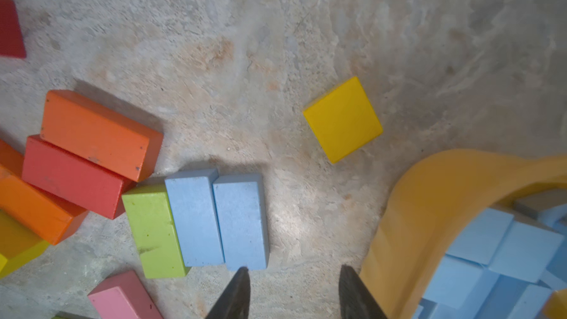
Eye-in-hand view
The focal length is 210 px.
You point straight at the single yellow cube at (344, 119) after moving 0.02 m right and 0.05 m up.
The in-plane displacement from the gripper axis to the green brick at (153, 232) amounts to 0.10 m left and 0.02 m down.
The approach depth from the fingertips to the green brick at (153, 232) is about 0.04 m.
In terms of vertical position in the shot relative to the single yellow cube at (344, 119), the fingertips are further down.
